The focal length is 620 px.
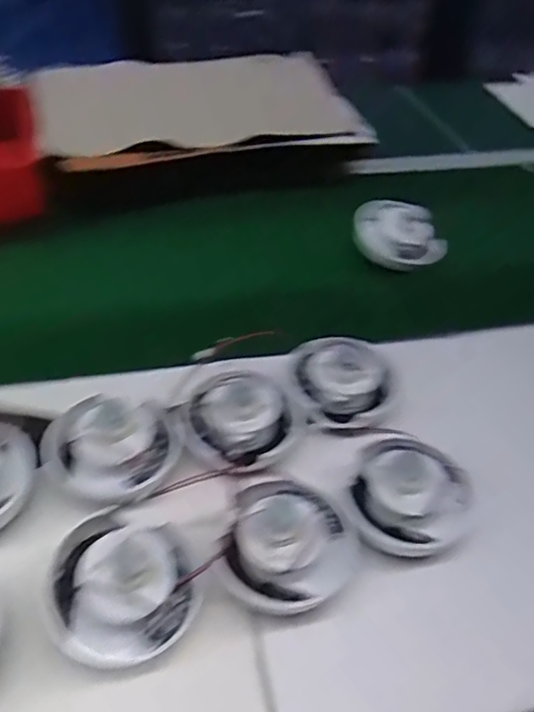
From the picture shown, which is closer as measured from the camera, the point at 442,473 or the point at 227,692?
the point at 227,692

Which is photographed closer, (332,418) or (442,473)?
(442,473)

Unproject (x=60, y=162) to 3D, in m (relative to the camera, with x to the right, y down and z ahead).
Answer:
(-0.287, -0.270, 0.874)

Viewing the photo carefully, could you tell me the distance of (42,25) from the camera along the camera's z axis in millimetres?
2157

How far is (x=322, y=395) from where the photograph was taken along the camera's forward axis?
578 mm

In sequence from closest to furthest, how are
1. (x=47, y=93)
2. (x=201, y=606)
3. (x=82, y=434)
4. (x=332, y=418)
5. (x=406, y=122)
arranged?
(x=201, y=606)
(x=82, y=434)
(x=332, y=418)
(x=47, y=93)
(x=406, y=122)

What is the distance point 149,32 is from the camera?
214.4 cm

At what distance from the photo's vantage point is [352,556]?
0.477 meters

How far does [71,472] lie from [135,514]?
0.251ft

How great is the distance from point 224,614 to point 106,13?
2.229 meters

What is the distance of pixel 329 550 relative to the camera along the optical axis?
1.541 ft

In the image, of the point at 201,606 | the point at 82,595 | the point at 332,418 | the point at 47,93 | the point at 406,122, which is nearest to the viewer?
the point at 82,595

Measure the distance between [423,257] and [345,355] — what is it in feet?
0.902

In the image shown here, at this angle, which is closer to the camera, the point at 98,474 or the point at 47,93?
the point at 98,474

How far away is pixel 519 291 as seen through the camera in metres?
1.298

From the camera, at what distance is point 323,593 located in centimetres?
45.6

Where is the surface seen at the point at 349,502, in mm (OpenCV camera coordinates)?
(68, 121, 506)

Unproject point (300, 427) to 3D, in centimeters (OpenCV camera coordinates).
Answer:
(3.1, 6.7, 57.4)

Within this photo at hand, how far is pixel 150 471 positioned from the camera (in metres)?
0.526

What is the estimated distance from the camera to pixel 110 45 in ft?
7.262

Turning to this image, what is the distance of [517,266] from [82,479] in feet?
3.393

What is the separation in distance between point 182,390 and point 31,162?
0.471 metres

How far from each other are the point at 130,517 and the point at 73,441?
0.086 metres
